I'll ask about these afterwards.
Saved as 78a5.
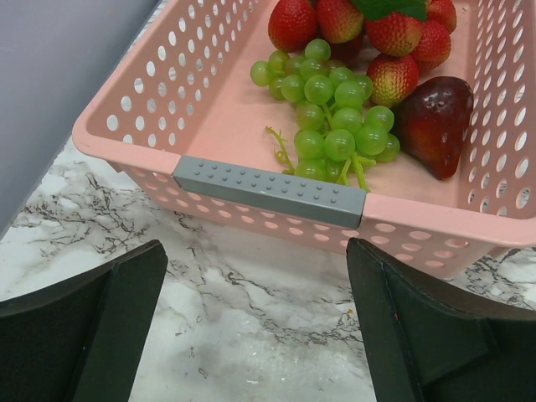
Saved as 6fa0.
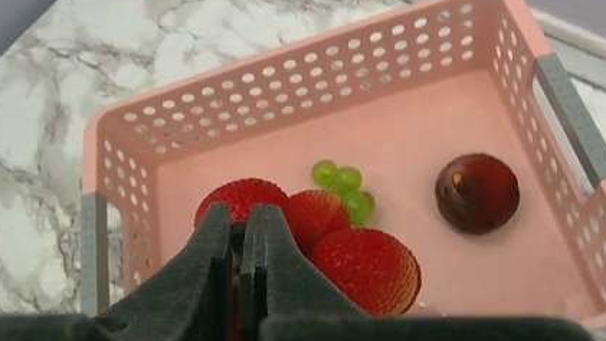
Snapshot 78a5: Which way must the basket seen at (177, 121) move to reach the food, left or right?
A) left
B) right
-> B) right
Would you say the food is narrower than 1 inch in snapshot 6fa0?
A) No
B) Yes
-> A) No
